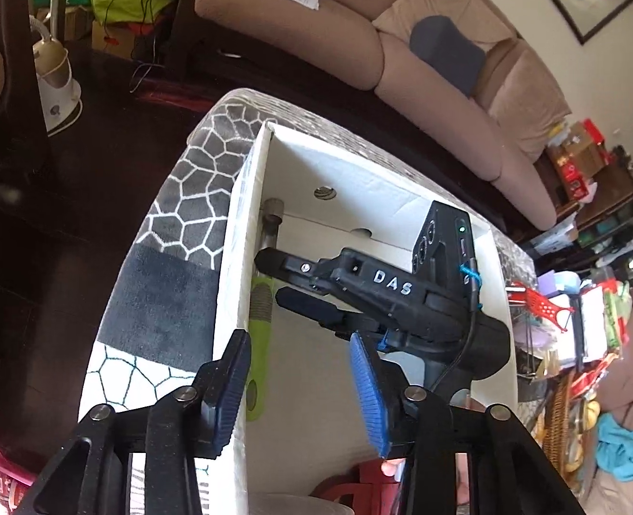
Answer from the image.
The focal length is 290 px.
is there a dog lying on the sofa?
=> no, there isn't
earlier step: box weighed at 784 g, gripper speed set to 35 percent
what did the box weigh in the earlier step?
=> the box weighed 784 g.
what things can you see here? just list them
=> white open box, green-handled tool, black das device, sofa, cushions, patterned cloth
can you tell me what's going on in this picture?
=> a black gripper is over an open white box with a green-handled tool in it, while another black device marked das reaches in, with a sofa and a cluttered area in the background.
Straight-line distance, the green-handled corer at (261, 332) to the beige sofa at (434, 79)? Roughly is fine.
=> 1101 mm.
